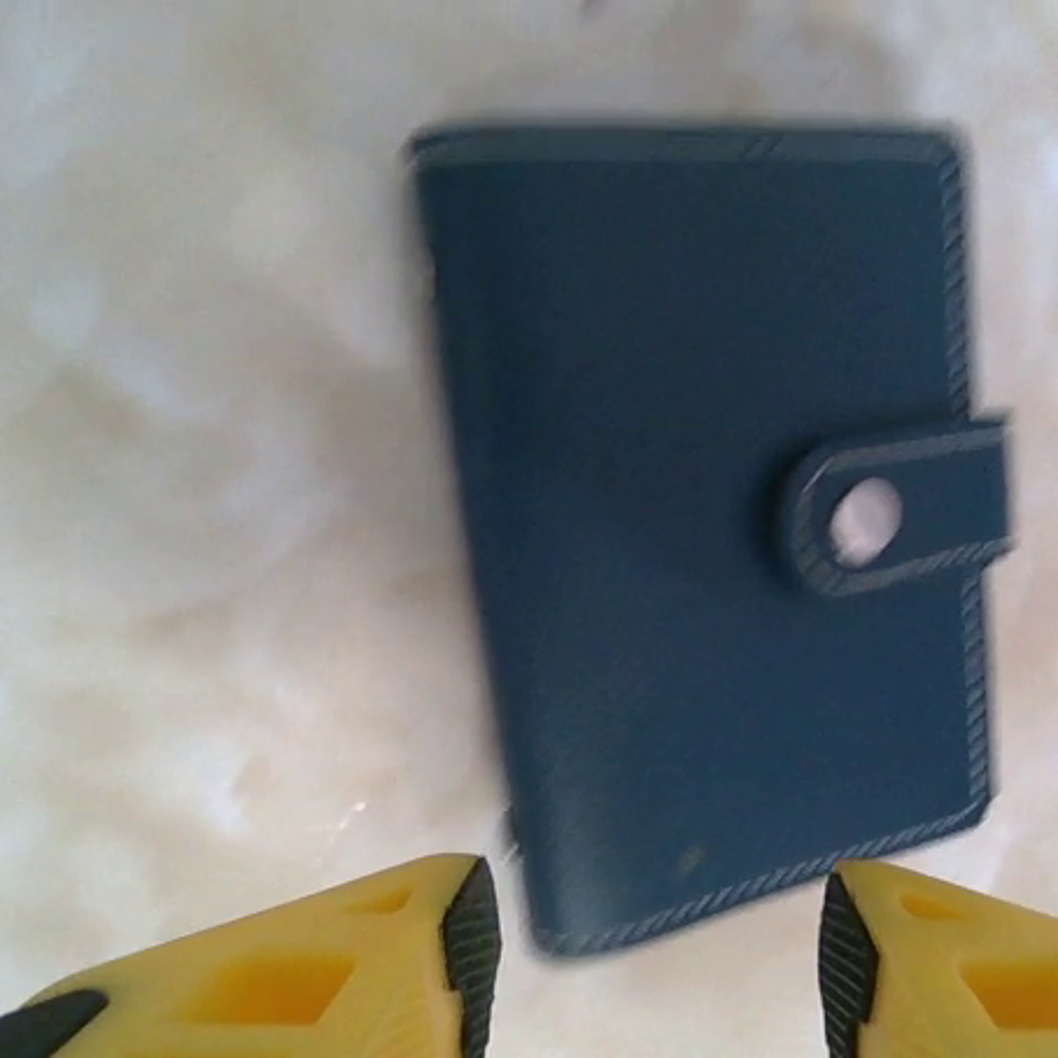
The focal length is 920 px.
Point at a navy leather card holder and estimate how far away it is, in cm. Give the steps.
Pixel: (737, 483)
Edge pixels: (680, 128), (799, 879)
Span in pixels = √((799 − 680)² + (879 − 128)²) = 760 px
Physical span ≈ 10.4 cm
Distance = focal length × physical span / span in pixels = 920 × 10.4 / 760 = 12.6 cm
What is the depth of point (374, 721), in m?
0.12
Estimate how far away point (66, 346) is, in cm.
10.8
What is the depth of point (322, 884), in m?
0.13
